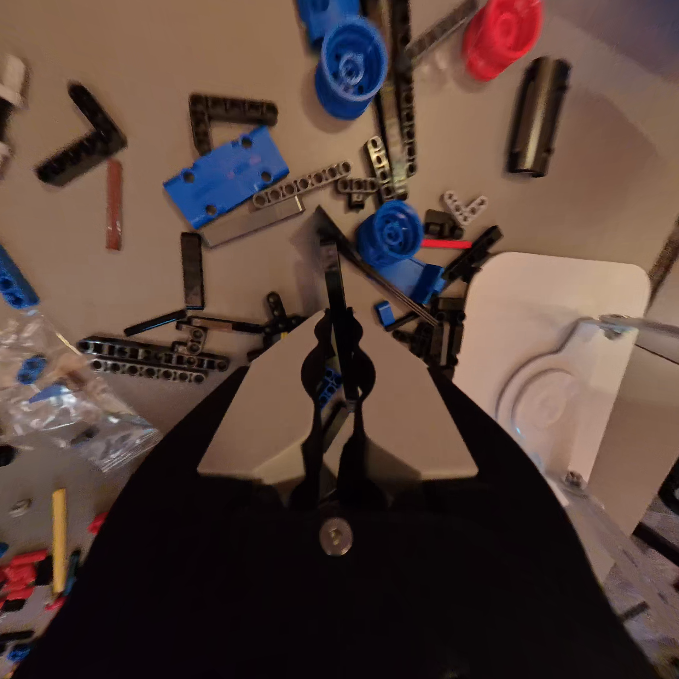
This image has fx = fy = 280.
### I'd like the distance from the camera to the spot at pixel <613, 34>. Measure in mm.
around 172 mm

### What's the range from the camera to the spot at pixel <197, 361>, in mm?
around 157 mm

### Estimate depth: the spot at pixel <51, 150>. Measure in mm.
around 127 mm

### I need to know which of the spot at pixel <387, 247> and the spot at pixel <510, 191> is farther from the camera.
the spot at pixel <510, 191>

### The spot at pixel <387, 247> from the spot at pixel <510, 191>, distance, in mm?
around 100 mm

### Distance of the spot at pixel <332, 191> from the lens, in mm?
around 159 mm

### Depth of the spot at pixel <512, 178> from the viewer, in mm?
around 182 mm

